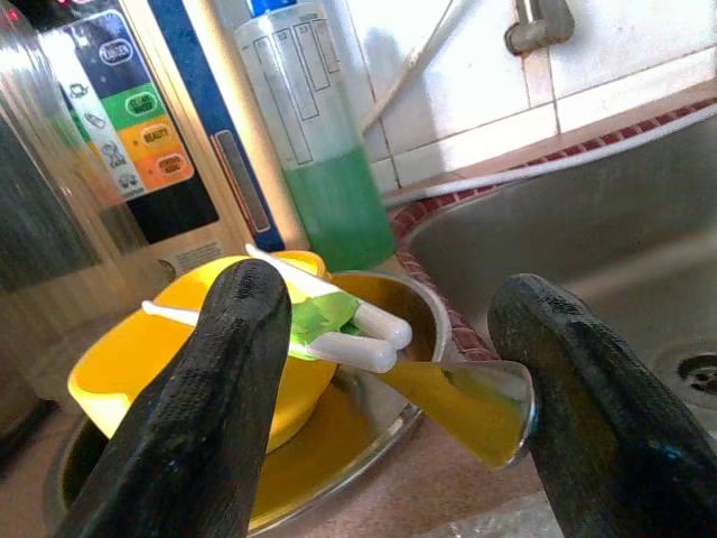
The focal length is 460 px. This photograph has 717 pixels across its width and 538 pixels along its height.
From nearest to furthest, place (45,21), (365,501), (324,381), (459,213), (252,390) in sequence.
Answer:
(252,390) → (365,501) → (324,381) → (45,21) → (459,213)

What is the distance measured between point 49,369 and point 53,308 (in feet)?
0.118

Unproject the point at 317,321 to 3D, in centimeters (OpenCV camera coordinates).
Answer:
(-1.4, 1.6, 13.8)

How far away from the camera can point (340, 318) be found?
0.135 meters

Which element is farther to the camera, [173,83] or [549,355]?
[173,83]

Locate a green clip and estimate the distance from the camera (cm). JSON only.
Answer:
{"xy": [335, 314], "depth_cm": 13.8}

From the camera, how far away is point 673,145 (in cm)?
43.3

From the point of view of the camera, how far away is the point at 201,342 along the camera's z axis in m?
0.070

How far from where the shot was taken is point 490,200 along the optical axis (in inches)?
16.88

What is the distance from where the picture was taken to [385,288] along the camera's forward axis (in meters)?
0.232

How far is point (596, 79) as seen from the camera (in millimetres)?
498

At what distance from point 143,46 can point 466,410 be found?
27.9 centimetres

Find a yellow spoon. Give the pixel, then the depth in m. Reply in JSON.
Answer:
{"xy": [477, 408], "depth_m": 0.087}

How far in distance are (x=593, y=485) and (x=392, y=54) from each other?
46.2 centimetres

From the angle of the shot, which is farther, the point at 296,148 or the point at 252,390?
the point at 296,148

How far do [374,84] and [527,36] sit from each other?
0.154 m

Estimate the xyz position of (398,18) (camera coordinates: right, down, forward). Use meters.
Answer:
(0.034, -0.246, 0.446)

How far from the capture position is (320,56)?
0.277m

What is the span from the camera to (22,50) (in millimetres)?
245
